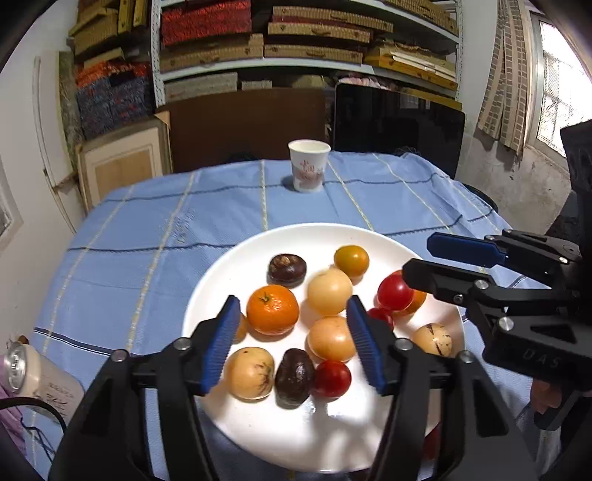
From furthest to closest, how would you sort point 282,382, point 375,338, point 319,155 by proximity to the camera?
point 319,155 → point 282,382 → point 375,338

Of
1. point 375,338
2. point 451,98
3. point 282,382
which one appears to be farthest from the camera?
point 451,98

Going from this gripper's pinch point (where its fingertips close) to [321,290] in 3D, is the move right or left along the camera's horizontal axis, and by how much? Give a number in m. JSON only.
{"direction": "right", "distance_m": 0.025}

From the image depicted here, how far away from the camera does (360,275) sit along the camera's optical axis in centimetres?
23.3

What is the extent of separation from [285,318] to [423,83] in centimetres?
158.4

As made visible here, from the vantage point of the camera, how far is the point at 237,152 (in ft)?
3.606

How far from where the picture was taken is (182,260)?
273 mm

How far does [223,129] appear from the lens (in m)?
1.021

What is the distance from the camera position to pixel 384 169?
0.503 metres

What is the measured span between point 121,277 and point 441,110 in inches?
66.16

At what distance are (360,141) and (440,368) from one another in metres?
1.258

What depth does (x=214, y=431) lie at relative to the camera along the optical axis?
12.8cm

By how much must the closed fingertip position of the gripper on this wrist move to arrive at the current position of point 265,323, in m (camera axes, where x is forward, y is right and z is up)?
(0.043, -0.021, -0.029)

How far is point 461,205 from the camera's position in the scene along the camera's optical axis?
0.383m

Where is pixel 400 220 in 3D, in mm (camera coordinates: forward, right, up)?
(349, 181, 39)

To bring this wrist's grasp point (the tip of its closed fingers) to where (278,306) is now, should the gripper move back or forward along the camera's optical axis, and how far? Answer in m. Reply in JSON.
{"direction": "forward", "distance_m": 0.048}

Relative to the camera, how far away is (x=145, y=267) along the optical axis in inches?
10.23

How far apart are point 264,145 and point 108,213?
0.917m

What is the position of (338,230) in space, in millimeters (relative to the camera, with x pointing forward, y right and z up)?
(273, 56, 17)

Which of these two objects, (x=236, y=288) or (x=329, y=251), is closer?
(x=236, y=288)

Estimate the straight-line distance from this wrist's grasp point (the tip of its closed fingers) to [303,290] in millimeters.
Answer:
107

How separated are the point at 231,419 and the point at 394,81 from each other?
162.0 cm

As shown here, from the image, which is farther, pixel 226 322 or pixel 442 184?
pixel 442 184

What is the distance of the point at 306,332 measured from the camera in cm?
19.9

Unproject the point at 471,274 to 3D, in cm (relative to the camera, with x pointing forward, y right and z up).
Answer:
(8.5, 8.8, -1.5)

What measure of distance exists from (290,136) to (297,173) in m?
0.856

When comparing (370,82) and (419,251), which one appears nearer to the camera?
(419,251)
